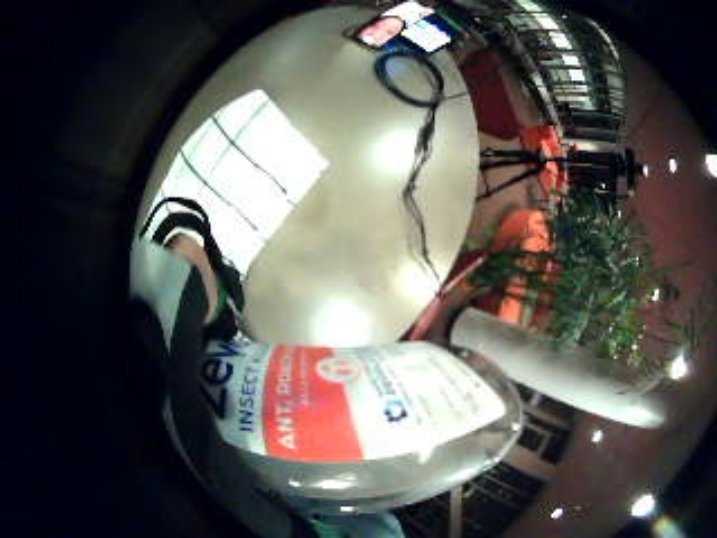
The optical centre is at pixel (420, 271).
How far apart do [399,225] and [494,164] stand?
26.20 inches

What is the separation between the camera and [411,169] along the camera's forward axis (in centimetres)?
27.8

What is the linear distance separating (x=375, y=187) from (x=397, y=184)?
0.04 m

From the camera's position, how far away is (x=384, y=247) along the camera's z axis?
280mm

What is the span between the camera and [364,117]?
0.694 feet

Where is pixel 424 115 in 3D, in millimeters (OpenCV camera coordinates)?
(8, -295, 264)

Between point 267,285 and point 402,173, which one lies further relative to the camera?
point 402,173

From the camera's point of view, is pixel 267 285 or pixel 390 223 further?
pixel 390 223

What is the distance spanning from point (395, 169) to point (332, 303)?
9.17 inches

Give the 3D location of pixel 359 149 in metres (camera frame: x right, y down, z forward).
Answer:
(-0.091, -0.183, 0.226)

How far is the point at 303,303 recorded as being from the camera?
0.764 feet

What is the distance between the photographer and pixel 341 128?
0.655ft

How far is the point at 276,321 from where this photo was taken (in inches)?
8.36

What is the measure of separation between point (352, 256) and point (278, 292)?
12.4 cm

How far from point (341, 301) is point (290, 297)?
80 mm

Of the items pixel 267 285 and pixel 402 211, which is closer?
pixel 267 285

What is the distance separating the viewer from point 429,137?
279 millimetres

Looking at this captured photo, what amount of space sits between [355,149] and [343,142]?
21 mm

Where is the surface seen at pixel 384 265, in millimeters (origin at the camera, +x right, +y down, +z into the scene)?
(-57, -9, 286)

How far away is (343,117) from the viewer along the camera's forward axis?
0.20 m

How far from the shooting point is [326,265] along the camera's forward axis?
0.799ft
